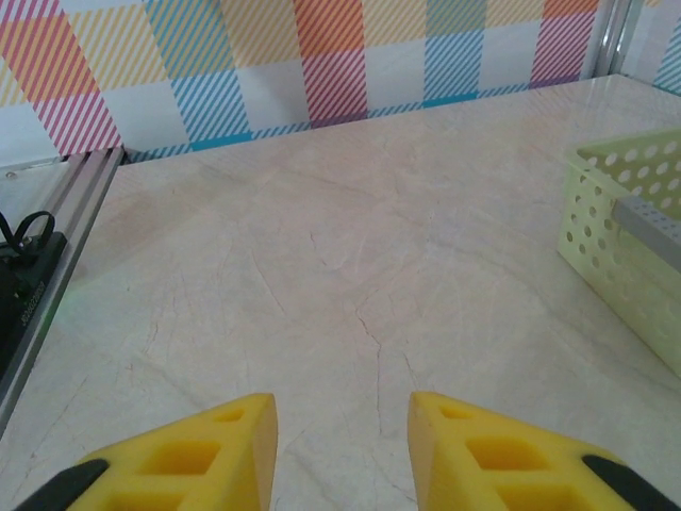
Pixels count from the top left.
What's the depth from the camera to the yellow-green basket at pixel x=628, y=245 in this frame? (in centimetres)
24.0 cm

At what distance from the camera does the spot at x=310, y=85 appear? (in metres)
0.576 m

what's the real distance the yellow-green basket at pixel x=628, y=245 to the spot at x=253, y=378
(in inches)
9.3 in

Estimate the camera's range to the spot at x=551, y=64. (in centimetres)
63.3 cm

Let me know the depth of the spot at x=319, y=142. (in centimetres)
51.8 cm

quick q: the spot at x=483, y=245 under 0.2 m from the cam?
no

